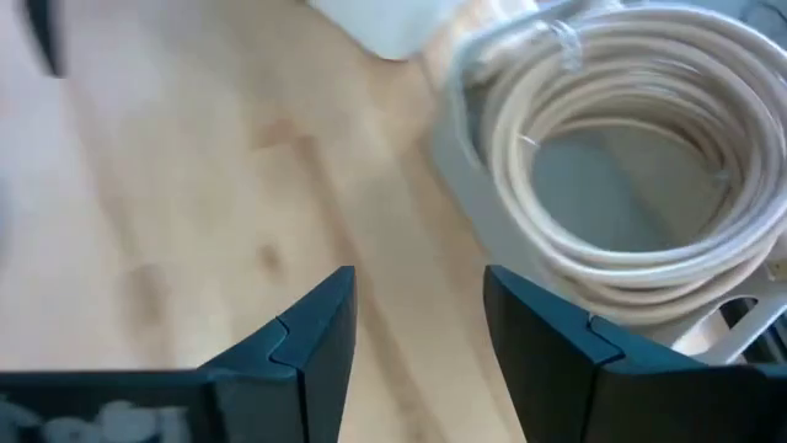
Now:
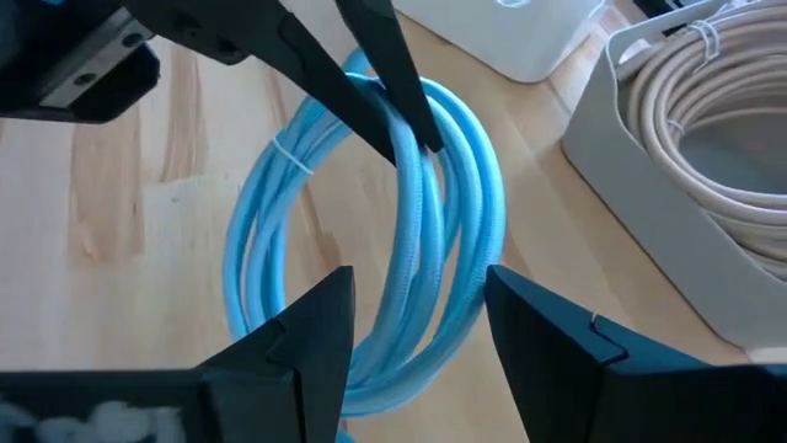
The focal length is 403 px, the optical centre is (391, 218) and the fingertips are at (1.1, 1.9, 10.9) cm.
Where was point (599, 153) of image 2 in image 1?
[453, 166]
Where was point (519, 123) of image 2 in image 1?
[381, 112]
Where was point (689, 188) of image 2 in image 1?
[523, 238]
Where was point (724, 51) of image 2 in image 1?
[588, 60]
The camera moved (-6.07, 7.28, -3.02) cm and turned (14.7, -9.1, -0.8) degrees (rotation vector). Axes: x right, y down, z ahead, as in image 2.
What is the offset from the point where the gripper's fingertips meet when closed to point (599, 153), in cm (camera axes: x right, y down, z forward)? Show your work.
Match in image 1: (453, 166)
Lens distortion: small
Without the rotation = (453, 166) rotated by (-14.7, 9.1, 0.8) degrees = (521, 272)
Disparity in y = 272 − 153 = 119 px
Pixels from centre = 272 − 218 = 54 px
Depth = (focal length × move down − pixels from centre × move ahead) ÷ disparity = (403 × 7.28 − 54 × (-3.02)) ÷ 119 = (2933.84 − (-163.08)) ÷ 119 = 3096.92 ÷ 119 = 26.0 cm
Right of the camera = (x − centre x) × depth ÷ focal length = (599 − 391) × 26.0 ÷ 403 = 13.4 cm
Down from the camera = (y − centre y) × depth ÷ focal length = (153 − 218) × 26.0 ÷ 403 = -4.2 cm
From the fingertips = (right, down, depth) − fingertips = (13.4, -4.2, 26.0) − (1.1, 1.9, 10.9) = (12.3, -6.1, 15.1) cm
Would closing now pinch that exact spot? no
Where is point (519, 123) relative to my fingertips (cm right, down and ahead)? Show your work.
Match in image 1: (381, 112)
Lens distortion: small
Without the rotation = (381, 112) rotated by (-14.7, 9.1, 0.8) degrees = (446, 218)
Disparity in y = 218 − 123 = 95 px
Pixels from centre = 218 − 218 = 0 px
Depth = (focal length × move down − pixels from centre × move ahead) ÷ disparity = (403 × 7.28 − 0 × (-3.02)) ÷ 95 = (2933.84 − 0) ÷ 95 = 2933.84 ÷ 95 = 30.9 cm
Right of the camera = (x − centre x) × depth ÷ focal length = (519 − 391) × 30.9 ÷ 403 = 9.8 cm
Down from the camera = (y − centre y) × depth ÷ focal length = (123 − 218) × 30.9 ÷ 403 = -7.3 cm
From the fingertips = (right, down, depth) − fingertips = (9.8, -7.3, 30.9) − (1.1, 1.9, 10.9) = (8.7, -9.2, 20.0) cm
Would closing now pinch that exact spot? no
